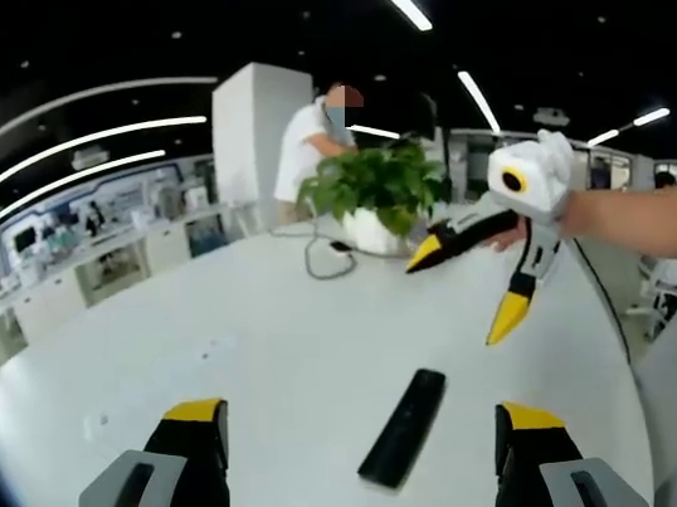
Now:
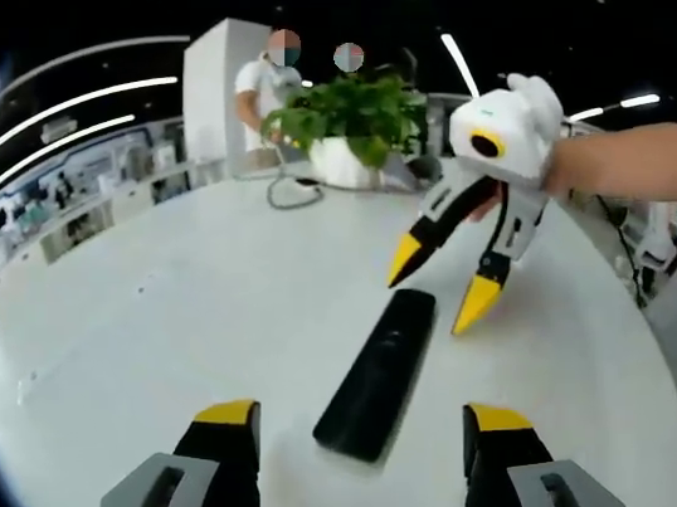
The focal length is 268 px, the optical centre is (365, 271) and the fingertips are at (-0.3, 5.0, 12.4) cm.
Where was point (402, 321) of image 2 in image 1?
[418, 397]
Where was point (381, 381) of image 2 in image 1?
[403, 434]
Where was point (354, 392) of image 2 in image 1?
[385, 441]
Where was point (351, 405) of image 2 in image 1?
[383, 450]
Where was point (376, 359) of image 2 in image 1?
[400, 422]
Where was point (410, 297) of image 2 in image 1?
[426, 378]
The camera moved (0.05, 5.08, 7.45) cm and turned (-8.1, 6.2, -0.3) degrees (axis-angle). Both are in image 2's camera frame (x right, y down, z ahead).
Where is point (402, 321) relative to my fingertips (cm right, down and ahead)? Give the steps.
Same point in image 1: (418, 397)
Lens distortion: too large to triangulate
Estimated depth ≈ 19.9 cm
Right of the camera = (x − centre x) × depth ÷ focal length = (402 − 365) × 19.9 ÷ 268 = 2.7 cm
Down from the camera = (y − centre y) × depth ÷ focal length = (321 − 271) × 19.9 ÷ 268 = 3.7 cm
Offset = (right, down, depth) − fingertips = (2.7, 3.7, 19.9) − (-0.3, 5.0, 12.4) = (3.0, -1.3, 7.5) cm
If I closed now, would that point be between the fingertips? no
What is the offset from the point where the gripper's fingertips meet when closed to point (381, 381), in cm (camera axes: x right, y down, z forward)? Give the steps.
Same point in image 1: (403, 434)
Lens distortion: too large to triangulate
Estimated depth ≈ 15.2 cm
Right of the camera ≈ 1.0 cm
Down from the camera ≈ 6.7 cm
Offset = (right, down, depth) − fingertips = (1.0, 6.7, 15.2) − (-0.3, 5.0, 12.4) = (1.3, 1.7, 2.8) cm
If I closed now, would that point be between the fingertips? no
